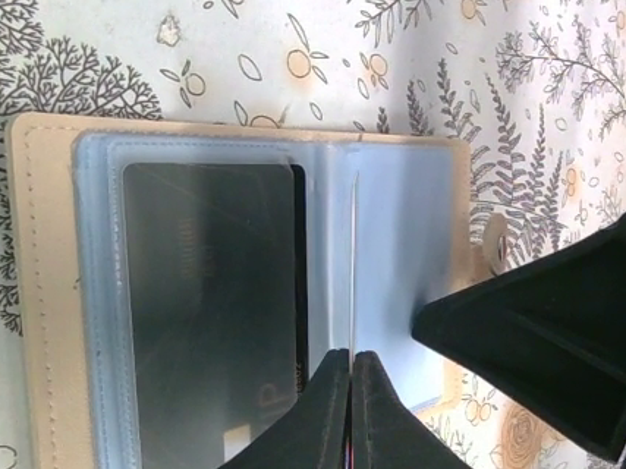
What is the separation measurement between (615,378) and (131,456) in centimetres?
13.1

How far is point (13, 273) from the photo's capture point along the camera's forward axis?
142 millimetres

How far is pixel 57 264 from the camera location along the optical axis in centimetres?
14.3

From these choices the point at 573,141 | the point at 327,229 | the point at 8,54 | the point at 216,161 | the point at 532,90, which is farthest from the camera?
the point at 573,141

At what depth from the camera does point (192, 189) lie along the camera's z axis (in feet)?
0.510

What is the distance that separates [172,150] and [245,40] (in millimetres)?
43

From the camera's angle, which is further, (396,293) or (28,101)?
(396,293)

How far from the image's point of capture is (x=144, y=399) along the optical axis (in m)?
0.151

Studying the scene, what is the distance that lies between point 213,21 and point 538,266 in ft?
0.376

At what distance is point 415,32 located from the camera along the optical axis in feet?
0.726

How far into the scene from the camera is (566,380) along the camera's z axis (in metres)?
0.181

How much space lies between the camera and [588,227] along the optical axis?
31.6cm

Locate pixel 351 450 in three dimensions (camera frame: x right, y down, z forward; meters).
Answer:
(0.006, 0.033, 0.094)

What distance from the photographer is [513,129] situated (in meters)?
0.265

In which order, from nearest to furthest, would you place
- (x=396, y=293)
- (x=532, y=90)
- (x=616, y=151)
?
(x=396, y=293) → (x=532, y=90) → (x=616, y=151)

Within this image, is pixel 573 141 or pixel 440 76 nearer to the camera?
pixel 440 76

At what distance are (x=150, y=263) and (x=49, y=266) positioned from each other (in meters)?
0.021

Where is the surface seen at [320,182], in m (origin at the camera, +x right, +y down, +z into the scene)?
(0.003, -0.015, 0.184)

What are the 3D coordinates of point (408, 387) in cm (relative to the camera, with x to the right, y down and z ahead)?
(3.4, 5.4, 21.7)

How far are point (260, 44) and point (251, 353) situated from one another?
0.085 meters

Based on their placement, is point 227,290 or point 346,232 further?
point 346,232

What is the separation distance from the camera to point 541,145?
28.0cm

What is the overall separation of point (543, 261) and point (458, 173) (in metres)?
0.057
